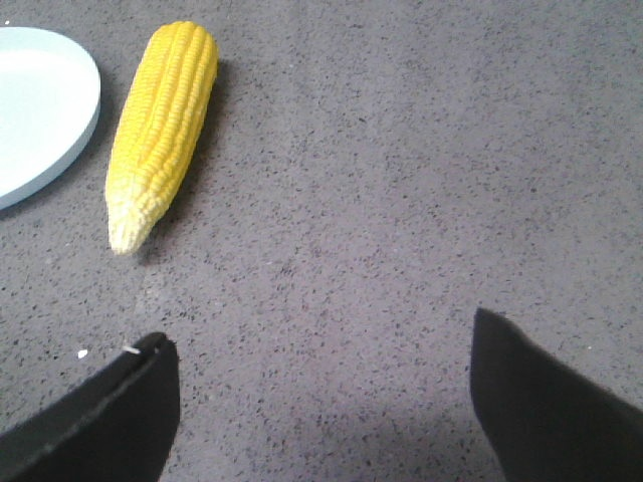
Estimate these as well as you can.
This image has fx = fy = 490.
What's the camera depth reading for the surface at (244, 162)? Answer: Approx. 34.1 cm
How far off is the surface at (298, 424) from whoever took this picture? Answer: Approx. 24.8 cm
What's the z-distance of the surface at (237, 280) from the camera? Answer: Approx. 29.2 cm
